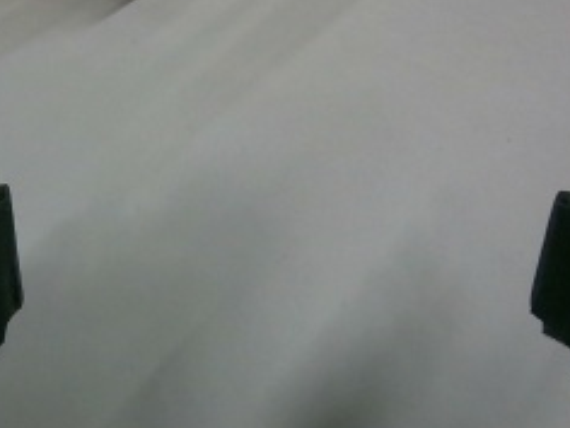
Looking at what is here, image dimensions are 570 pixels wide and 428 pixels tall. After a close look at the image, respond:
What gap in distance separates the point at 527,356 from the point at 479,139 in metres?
0.071

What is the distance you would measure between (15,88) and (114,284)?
80mm

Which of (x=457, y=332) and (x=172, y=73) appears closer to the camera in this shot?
(x=457, y=332)

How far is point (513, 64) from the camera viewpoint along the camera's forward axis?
20.0cm

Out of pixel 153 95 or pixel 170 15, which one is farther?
pixel 170 15

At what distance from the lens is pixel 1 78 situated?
0.167 metres

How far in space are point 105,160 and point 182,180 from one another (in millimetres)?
25

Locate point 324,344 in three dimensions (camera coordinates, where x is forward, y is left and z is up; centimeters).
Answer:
(13.9, -1.0, -3.4)

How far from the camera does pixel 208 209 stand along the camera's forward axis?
0.503ft

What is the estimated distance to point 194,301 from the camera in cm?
13.9

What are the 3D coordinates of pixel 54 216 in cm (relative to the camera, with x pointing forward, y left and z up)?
(14.5, 6.6, -0.1)

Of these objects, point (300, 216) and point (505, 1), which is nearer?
point (300, 216)

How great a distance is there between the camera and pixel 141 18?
189mm

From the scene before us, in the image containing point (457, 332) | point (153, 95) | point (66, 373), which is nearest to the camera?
point (66, 373)

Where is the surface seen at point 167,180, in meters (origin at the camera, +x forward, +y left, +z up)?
(0.156, 0.036, 0.010)

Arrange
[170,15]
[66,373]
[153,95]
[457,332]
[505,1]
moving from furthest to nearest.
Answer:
[505,1] > [170,15] > [153,95] > [457,332] > [66,373]

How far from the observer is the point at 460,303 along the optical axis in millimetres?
150

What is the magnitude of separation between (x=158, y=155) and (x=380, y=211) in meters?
0.070

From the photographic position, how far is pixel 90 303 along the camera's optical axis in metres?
0.134

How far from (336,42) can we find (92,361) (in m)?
0.137

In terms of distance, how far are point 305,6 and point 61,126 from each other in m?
0.104

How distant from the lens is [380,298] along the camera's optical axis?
147mm

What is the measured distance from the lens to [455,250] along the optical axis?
0.519 feet
